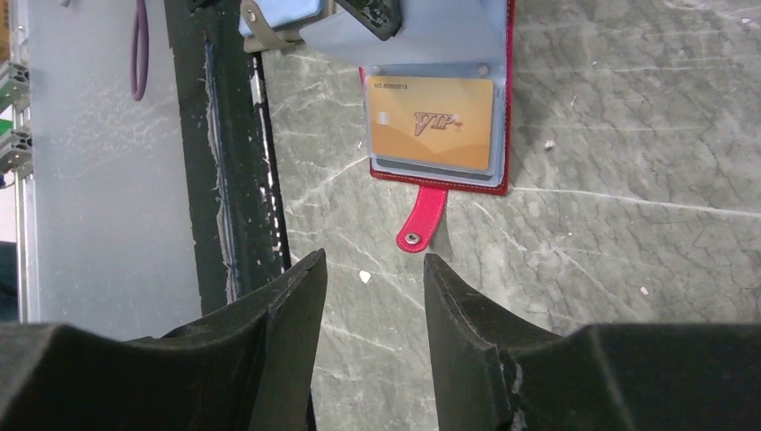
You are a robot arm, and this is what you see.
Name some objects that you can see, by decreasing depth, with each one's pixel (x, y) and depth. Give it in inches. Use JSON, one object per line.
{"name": "purple hair tie", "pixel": [140, 41], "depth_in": 18.5}
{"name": "beige strap", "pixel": [264, 37], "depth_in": 13.5}
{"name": "red card holder", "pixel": [418, 231], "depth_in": 10.8}
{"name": "gold VIP card", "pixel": [442, 121], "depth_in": 9.7}

